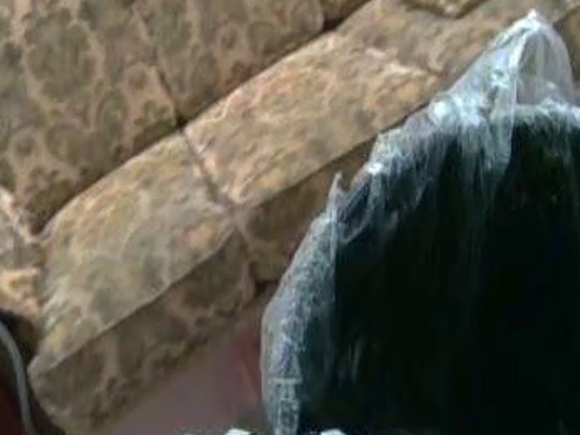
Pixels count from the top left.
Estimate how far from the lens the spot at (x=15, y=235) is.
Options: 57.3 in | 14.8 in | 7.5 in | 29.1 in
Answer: 57.3 in
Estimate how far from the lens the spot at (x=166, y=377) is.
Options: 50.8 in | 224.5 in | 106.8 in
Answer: 50.8 in
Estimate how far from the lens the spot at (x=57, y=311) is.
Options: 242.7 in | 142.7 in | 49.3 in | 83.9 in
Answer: 49.3 in
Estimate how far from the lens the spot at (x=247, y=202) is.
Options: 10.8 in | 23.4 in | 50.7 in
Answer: 50.7 in
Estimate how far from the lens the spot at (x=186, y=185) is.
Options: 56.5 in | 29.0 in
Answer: 56.5 in
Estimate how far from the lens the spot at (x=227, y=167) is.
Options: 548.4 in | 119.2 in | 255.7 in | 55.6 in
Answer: 55.6 in
